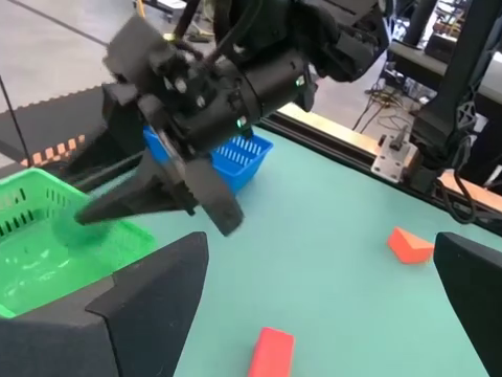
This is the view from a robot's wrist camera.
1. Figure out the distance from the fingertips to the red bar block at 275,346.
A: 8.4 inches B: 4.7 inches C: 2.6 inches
A
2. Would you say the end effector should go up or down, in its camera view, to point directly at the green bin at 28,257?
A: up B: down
B
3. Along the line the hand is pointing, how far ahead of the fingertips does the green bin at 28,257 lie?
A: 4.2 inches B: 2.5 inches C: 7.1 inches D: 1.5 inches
C
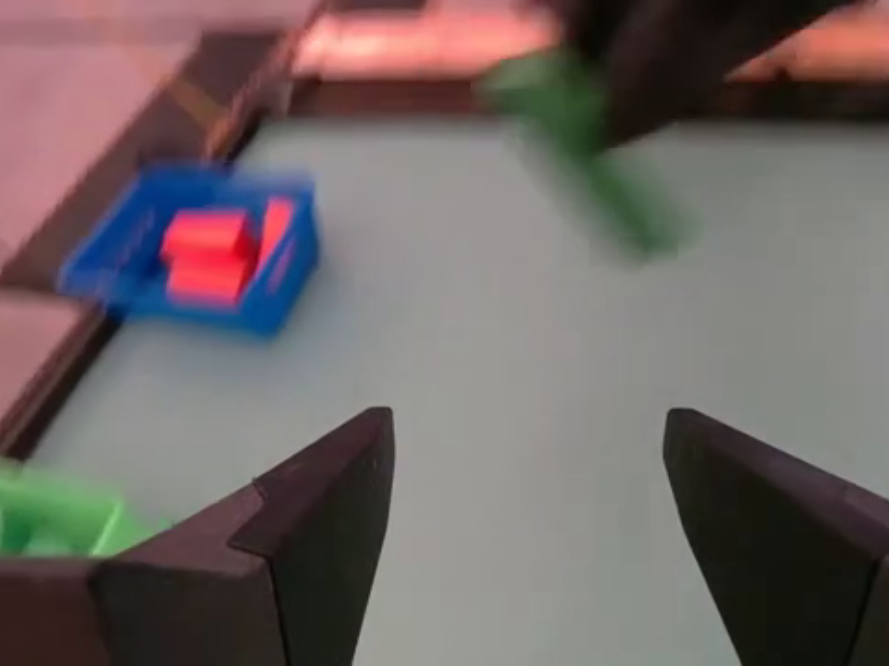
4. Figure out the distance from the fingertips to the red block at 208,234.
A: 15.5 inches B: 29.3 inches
A
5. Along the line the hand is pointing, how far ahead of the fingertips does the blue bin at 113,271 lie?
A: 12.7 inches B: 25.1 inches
A
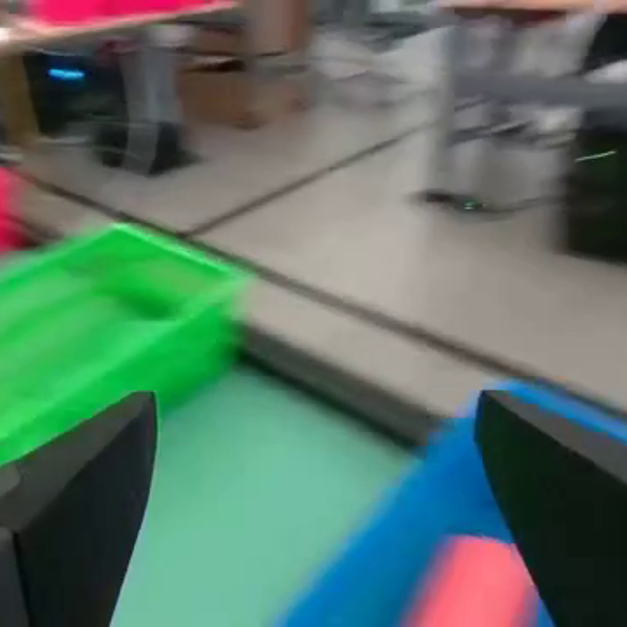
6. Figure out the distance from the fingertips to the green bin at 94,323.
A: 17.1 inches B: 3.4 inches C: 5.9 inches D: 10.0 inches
D
